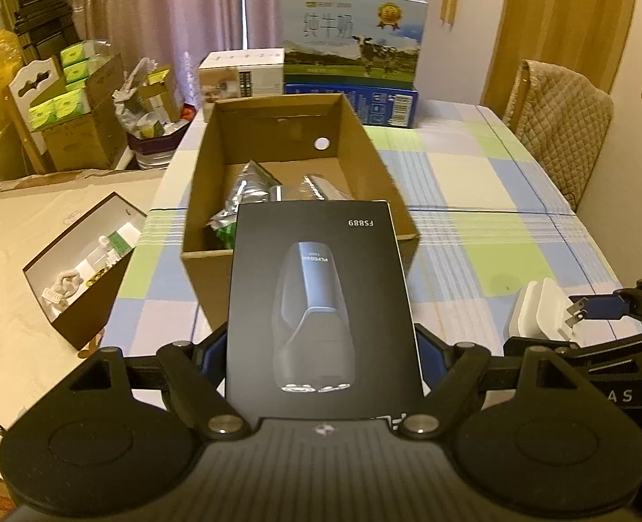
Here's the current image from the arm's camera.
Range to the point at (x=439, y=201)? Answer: 524mm
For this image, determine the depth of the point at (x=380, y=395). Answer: 117mm
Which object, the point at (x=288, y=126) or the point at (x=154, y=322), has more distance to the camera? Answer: The point at (x=288, y=126)
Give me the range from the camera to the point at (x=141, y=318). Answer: 360mm
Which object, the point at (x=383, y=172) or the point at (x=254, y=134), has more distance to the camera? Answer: The point at (x=254, y=134)
